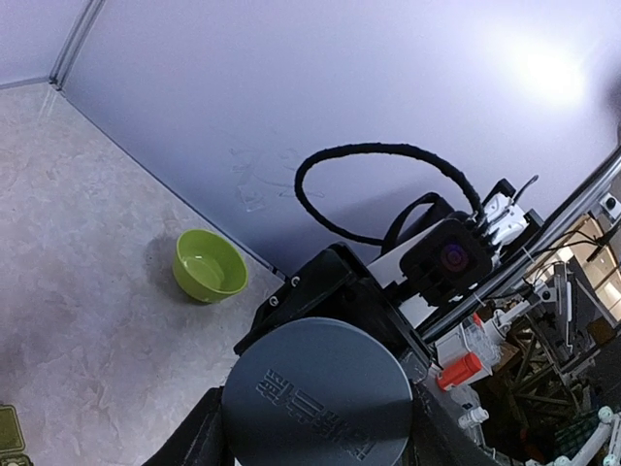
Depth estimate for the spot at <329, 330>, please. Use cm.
8.6
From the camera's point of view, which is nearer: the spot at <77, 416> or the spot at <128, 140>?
spot at <77, 416>
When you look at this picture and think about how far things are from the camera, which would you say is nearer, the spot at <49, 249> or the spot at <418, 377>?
spot at <418, 377>
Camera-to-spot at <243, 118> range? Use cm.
59.8
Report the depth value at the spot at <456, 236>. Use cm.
15.5
